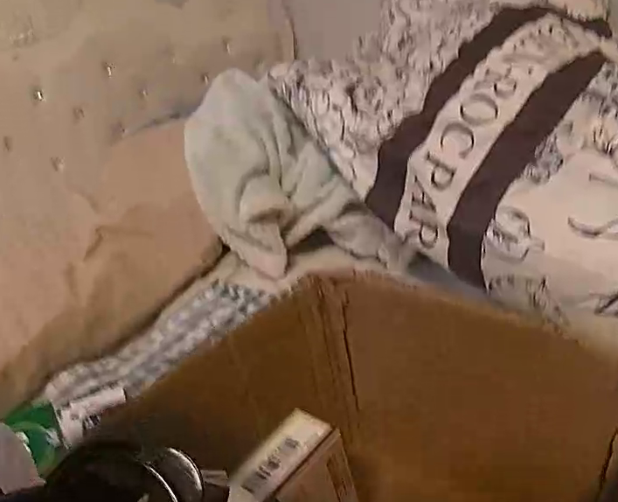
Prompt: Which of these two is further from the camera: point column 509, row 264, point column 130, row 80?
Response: Point column 130, row 80 is further.

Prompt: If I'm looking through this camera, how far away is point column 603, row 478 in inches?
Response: Close to 9.7 in.

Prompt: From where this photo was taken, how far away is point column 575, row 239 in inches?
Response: Estimated at 15.6 in.

